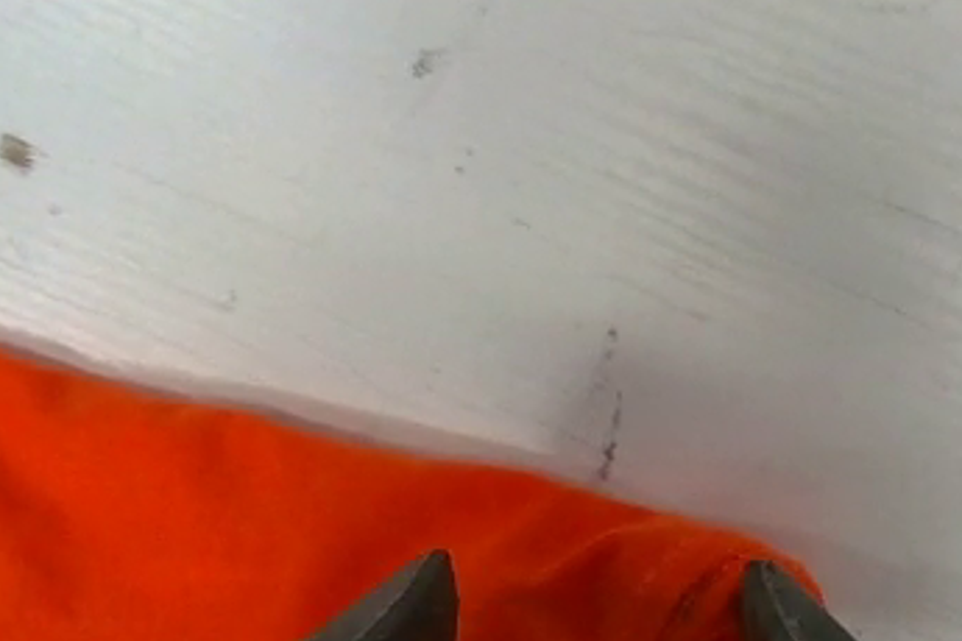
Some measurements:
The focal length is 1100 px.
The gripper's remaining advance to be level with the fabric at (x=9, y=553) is 0.022 metres.
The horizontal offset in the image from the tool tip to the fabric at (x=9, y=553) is 0.100 metres to the left.
